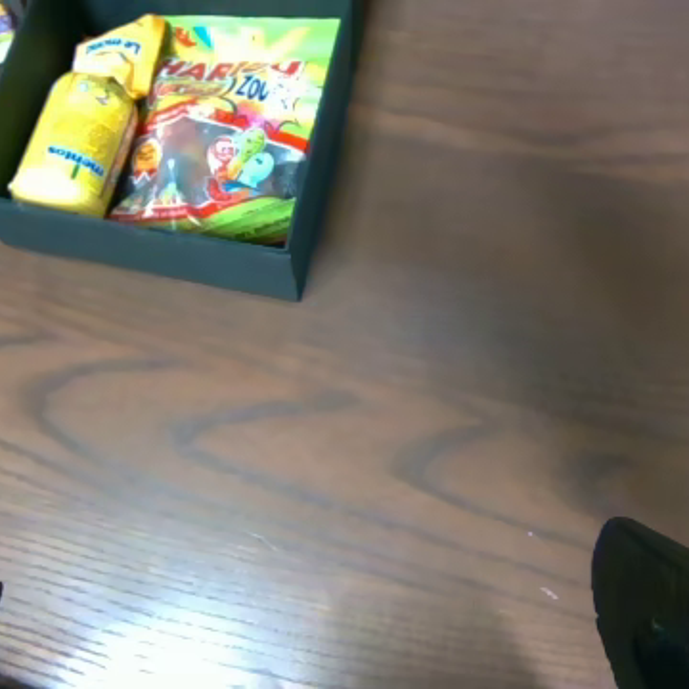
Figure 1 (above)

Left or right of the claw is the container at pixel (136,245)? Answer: Left
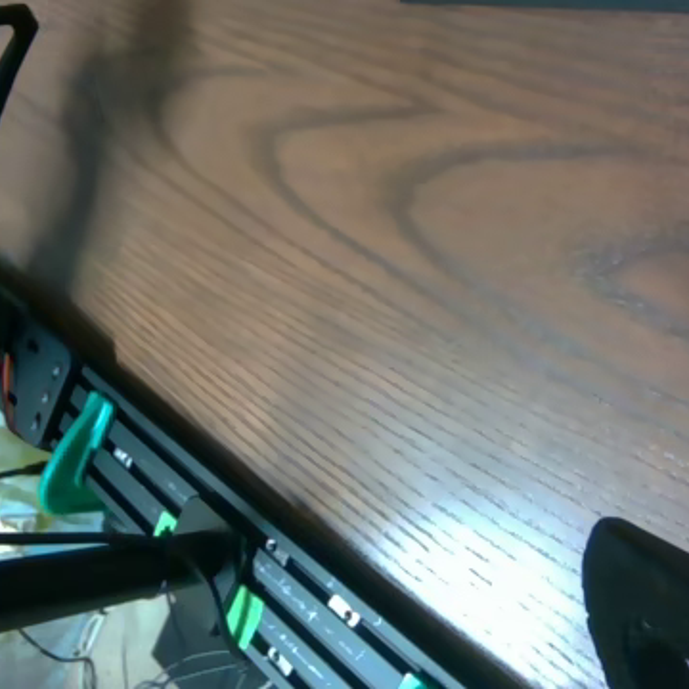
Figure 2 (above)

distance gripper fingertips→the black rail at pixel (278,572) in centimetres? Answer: About 20.0cm
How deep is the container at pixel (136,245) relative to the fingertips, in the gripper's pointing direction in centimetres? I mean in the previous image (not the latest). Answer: About 28.1cm
